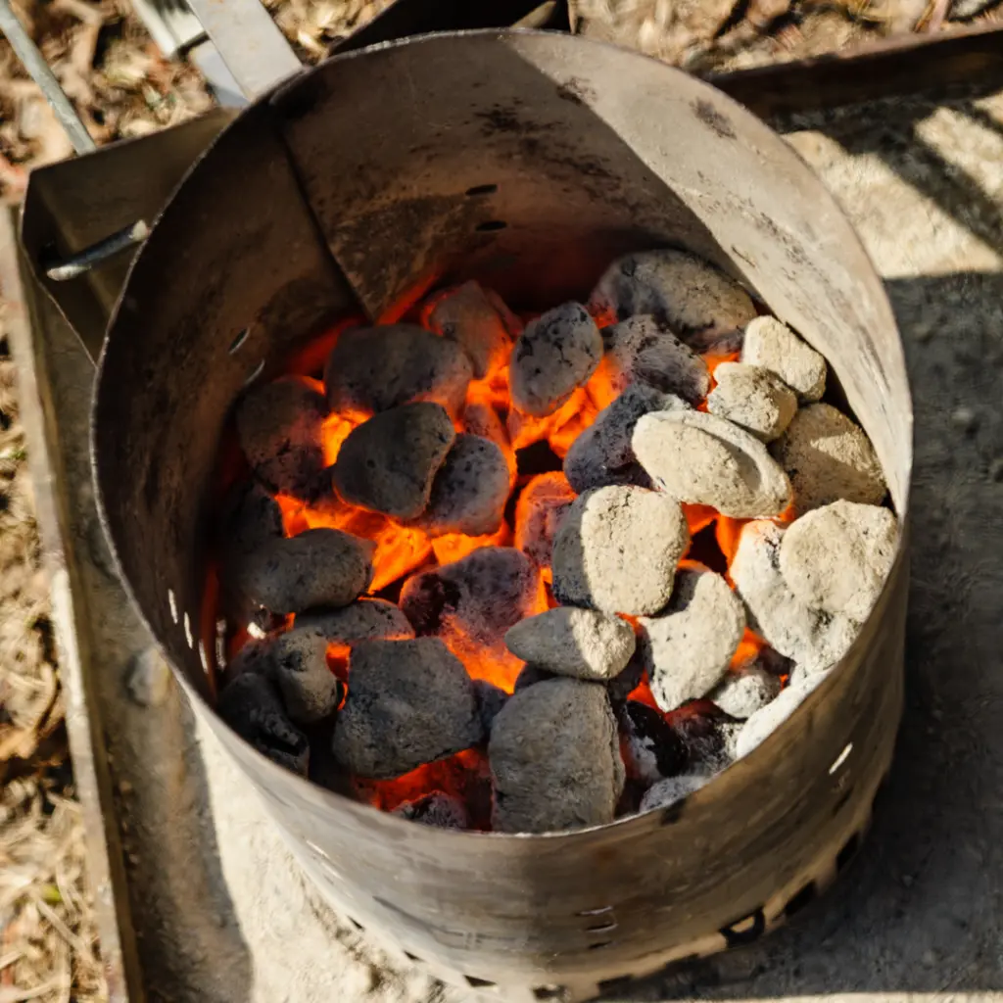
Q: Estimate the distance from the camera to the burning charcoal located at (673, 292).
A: The burning charcoal located at (673, 292) sits about 22.6 in away.
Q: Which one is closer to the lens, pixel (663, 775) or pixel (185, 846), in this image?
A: Pixel (663, 775) is the nearer one.
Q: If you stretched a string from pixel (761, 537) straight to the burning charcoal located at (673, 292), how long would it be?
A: That's roughly 3.4 in.
